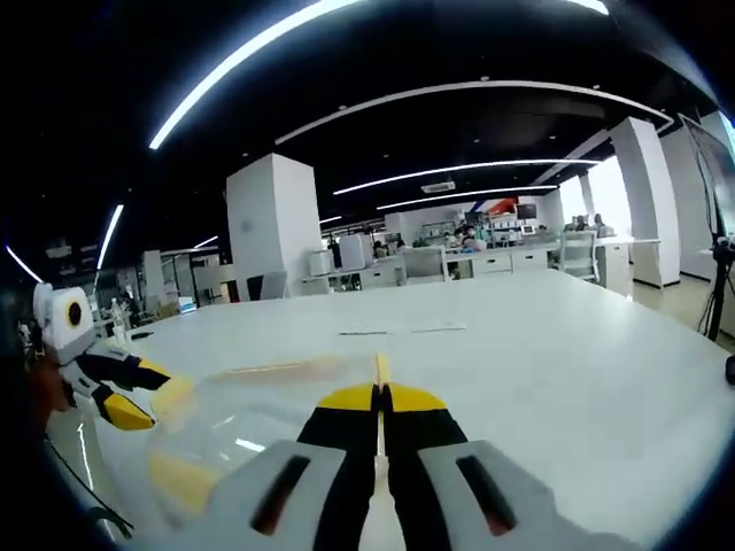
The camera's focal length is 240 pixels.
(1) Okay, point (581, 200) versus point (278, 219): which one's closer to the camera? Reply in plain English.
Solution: Point (278, 219) is the nearer one.
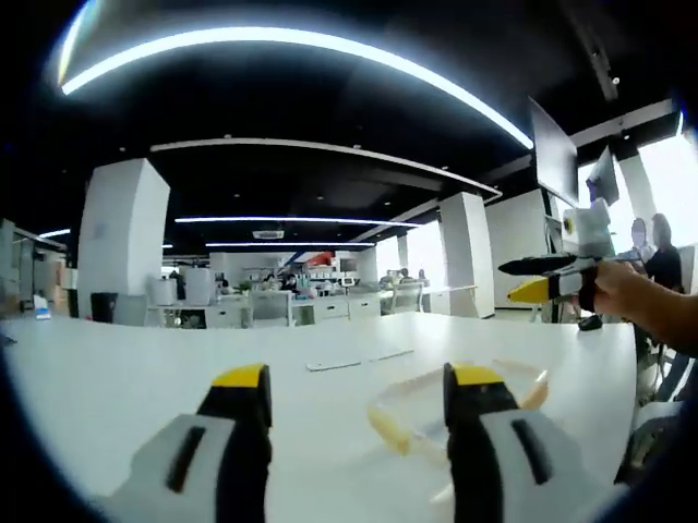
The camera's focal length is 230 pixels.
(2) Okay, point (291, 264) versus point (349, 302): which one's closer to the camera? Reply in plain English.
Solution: Point (349, 302) is the nearer one.
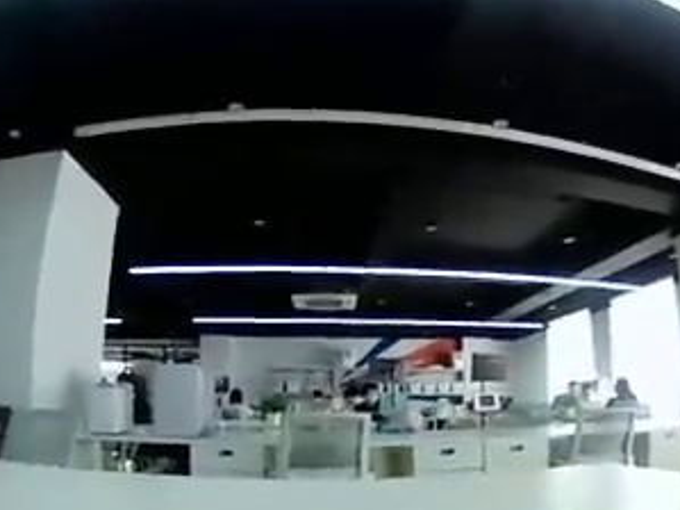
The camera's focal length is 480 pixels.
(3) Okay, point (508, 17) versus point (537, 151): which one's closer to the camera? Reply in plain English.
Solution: Point (508, 17) is the nearer one.
